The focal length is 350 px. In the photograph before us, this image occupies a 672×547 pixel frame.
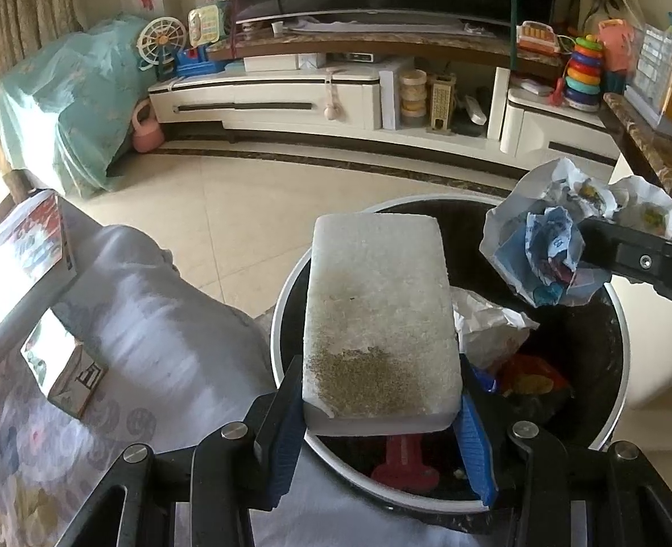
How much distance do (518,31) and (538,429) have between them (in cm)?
110.7

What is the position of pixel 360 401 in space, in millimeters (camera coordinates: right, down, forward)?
(6, 32, 85)

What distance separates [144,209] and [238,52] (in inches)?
25.51

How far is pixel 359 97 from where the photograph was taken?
0.99 m

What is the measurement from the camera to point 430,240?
11.2 centimetres

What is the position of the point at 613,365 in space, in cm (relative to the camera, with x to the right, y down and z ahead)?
(14.2, 4.8, 13.7)

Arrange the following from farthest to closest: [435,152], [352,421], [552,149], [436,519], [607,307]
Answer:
1. [435,152]
2. [552,149]
3. [607,307]
4. [436,519]
5. [352,421]

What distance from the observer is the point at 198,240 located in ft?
3.22

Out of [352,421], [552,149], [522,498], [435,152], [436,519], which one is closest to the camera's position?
[522,498]

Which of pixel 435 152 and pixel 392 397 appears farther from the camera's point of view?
pixel 435 152

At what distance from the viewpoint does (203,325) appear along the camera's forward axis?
22.2 centimetres

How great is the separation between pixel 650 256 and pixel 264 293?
31.17 inches

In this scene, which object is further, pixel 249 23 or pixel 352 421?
pixel 249 23

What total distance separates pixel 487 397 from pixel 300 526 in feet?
0.36

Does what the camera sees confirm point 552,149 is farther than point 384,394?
Yes

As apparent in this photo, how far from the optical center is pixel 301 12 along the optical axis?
1.01 meters

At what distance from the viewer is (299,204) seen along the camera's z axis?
1.03m

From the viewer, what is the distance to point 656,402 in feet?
1.39

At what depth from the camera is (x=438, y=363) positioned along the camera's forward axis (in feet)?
0.29

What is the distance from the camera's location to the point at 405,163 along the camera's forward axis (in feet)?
3.58

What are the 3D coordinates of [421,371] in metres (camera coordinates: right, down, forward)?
(0.022, 0.026, 0.088)

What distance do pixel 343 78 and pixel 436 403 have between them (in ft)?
3.57

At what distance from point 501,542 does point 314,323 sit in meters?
0.13
